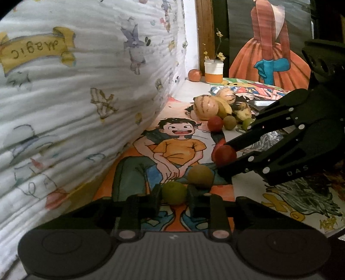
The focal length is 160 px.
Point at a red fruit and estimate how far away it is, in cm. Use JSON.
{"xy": [224, 153], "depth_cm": 18.7}
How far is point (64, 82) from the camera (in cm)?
8.2
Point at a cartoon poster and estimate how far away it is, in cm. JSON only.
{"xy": [179, 151], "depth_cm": 23.3}
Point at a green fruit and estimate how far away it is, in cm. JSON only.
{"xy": [173, 192], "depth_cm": 14.3}
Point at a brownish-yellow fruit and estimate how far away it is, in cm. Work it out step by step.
Pixel: (200, 175)
Edges: (187, 173), (214, 178)
Span in the image = sqrt((214 - 187)**2 + (178 - 173)**2) = 27 px
Physical span ~ 2.8 cm
Distance = focal length * physical span / span in the image = 160 * 2.8 / 27 = 16.6 cm
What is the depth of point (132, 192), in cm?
16.6
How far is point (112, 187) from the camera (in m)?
0.167
